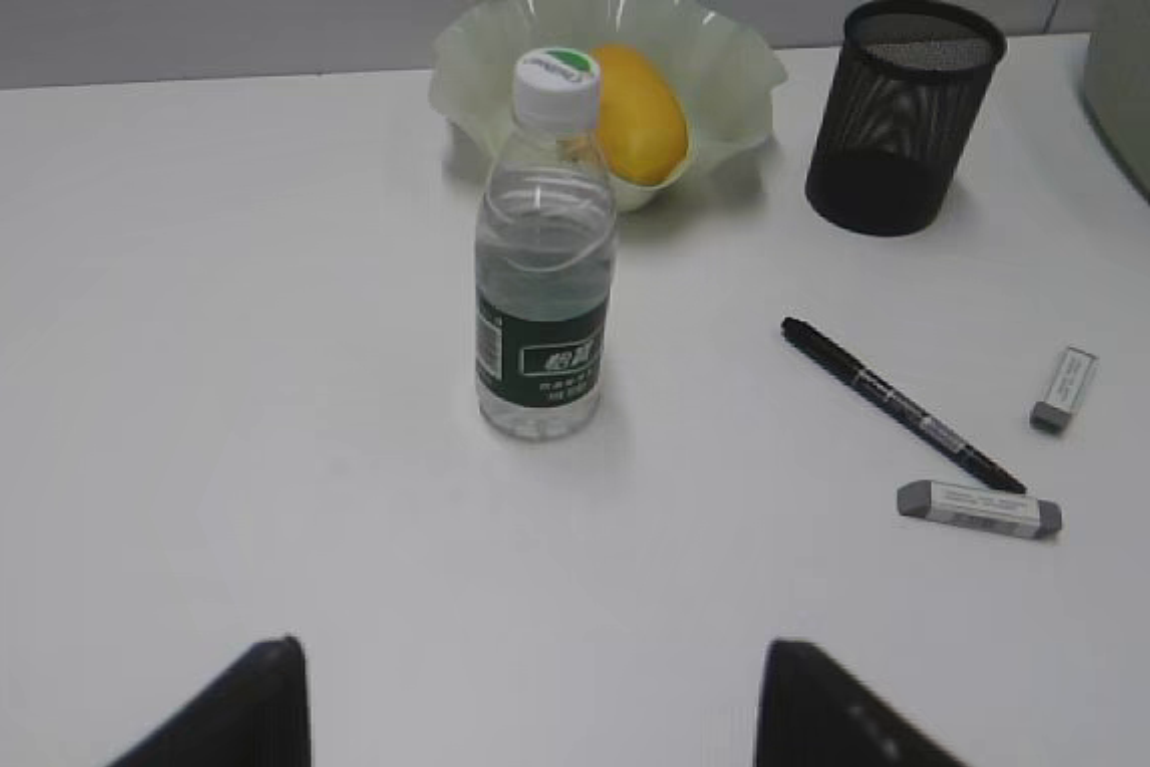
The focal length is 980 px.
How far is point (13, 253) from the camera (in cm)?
54.5
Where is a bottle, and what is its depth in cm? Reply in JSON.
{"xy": [544, 225], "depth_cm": 37.8}
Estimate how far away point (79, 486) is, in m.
0.44
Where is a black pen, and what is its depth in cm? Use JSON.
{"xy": [835, 360], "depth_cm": 49.2}
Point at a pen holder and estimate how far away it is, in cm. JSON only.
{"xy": [912, 95], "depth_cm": 50.4}
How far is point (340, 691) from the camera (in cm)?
37.9
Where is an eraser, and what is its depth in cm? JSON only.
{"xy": [986, 510], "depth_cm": 42.9}
